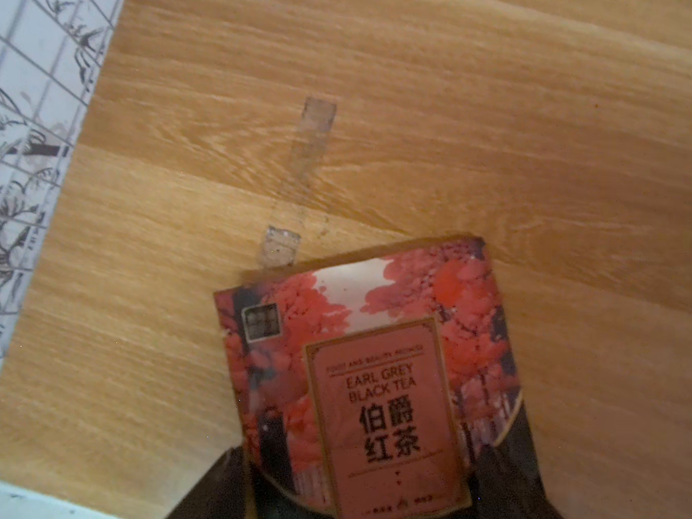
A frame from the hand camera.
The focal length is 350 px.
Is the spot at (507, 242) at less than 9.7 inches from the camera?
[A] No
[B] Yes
[B] Yes
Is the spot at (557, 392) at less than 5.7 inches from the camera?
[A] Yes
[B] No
[A] Yes
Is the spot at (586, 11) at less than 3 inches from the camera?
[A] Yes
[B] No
[B] No
